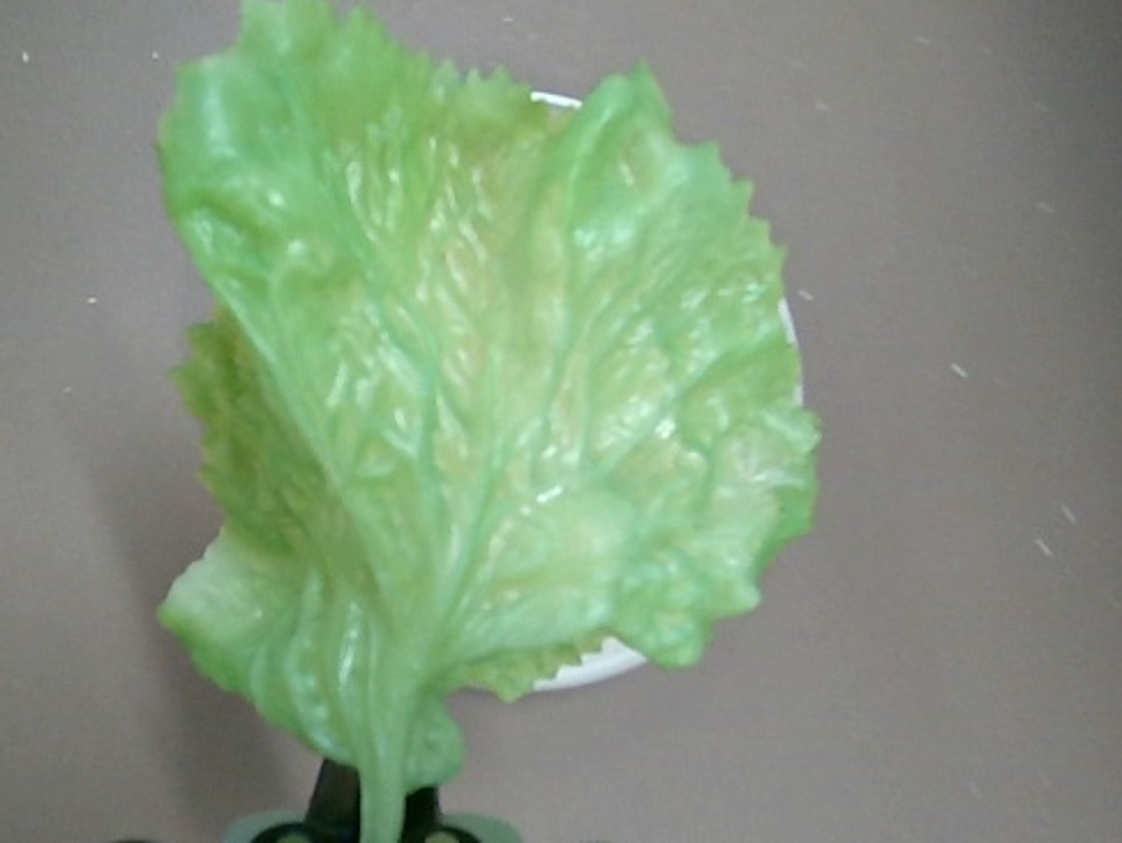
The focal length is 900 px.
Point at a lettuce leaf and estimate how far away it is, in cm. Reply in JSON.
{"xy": [492, 377], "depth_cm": 12.6}
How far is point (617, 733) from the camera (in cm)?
32.5
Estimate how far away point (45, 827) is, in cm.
28.2
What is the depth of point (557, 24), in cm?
33.7
